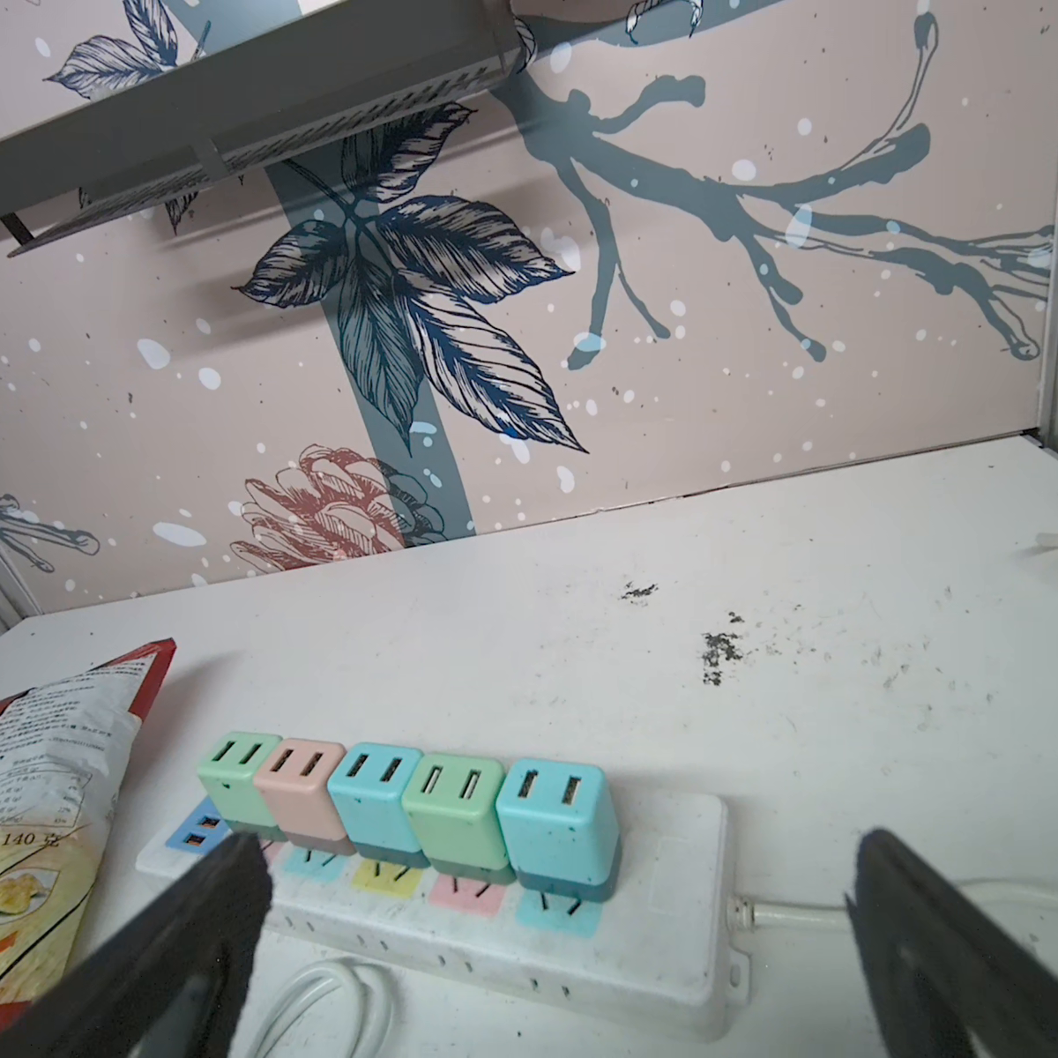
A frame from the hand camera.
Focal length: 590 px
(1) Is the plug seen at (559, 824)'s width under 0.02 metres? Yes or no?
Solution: No
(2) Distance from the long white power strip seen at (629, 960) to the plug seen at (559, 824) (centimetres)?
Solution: Roughly 5.1 centimetres
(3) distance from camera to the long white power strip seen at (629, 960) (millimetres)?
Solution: Roughly 212 millimetres
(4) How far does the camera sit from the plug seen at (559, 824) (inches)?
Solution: Roughly 8.5 inches
